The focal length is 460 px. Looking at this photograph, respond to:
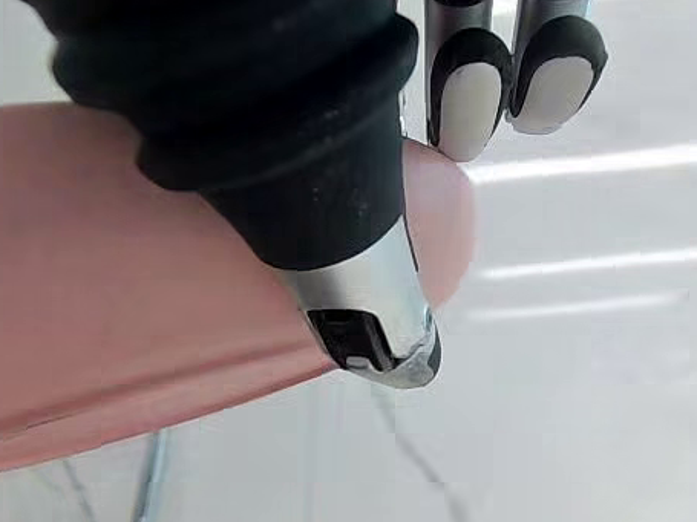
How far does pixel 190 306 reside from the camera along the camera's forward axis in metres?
0.093

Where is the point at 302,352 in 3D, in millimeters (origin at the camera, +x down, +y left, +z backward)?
(20, 10, -100)

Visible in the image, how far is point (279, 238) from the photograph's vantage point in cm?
6.3

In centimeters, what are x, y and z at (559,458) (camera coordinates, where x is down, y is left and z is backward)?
(19.2, -20.5, -42.9)

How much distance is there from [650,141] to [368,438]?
473mm

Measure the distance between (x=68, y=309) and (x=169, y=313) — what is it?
18mm

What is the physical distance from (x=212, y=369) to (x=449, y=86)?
0.279 ft

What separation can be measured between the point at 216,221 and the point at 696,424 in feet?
1.685

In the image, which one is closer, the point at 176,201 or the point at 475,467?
the point at 176,201

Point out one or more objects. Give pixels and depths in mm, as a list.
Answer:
- pink plate (88, 277): 90 mm

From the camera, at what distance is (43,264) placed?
0.293ft

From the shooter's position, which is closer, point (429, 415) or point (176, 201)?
point (176, 201)

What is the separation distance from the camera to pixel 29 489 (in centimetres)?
53.4

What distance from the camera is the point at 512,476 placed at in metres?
0.429

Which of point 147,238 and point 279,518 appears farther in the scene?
point 279,518

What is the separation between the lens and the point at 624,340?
47.5 cm

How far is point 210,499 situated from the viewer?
0.482m

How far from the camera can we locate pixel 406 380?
100 mm
